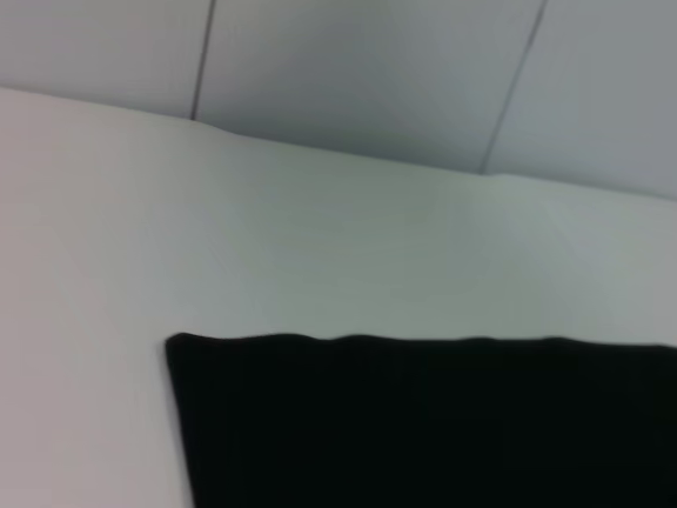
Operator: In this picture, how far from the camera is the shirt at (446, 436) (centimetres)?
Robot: 39.2 cm
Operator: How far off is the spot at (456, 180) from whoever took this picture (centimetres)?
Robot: 85.7 cm
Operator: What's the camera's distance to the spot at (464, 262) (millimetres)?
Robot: 635 mm
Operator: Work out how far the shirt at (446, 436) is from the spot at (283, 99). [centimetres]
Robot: 53.8 cm
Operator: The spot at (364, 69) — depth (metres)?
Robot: 0.842 m
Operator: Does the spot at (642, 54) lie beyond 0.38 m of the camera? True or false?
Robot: True
